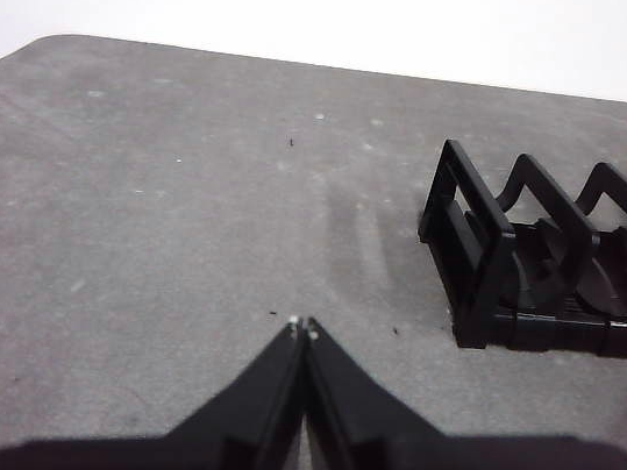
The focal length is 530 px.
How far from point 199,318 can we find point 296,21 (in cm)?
52.6

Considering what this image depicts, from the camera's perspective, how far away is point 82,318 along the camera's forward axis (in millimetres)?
278

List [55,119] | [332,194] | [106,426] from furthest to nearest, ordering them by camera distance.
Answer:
[55,119], [332,194], [106,426]

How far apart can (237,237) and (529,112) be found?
0.47 meters

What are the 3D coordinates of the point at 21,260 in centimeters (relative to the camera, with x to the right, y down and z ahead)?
(-17.2, 1.5, 31.0)

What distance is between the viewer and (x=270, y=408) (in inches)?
3.43

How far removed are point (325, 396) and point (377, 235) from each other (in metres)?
0.29

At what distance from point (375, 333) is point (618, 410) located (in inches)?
5.04

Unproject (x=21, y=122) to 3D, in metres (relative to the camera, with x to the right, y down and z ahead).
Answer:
(-0.253, -0.098, 0.455)

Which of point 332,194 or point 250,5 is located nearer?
point 332,194

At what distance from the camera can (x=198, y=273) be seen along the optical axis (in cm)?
32.0

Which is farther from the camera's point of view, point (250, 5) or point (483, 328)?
point (250, 5)

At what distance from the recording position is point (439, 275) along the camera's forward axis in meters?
0.35

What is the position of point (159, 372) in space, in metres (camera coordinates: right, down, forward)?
(-0.074, 0.067, 0.255)

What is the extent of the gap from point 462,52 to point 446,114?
0.522ft

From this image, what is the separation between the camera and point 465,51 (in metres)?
0.72

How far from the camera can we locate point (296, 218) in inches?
15.19

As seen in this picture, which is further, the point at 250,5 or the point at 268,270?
the point at 250,5

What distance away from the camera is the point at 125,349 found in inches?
10.40

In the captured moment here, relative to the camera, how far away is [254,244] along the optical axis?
1.157 ft

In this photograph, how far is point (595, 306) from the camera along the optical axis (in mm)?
306

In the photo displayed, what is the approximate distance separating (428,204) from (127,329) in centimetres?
22.4

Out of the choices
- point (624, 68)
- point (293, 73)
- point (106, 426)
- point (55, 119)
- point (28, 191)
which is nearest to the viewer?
point (106, 426)
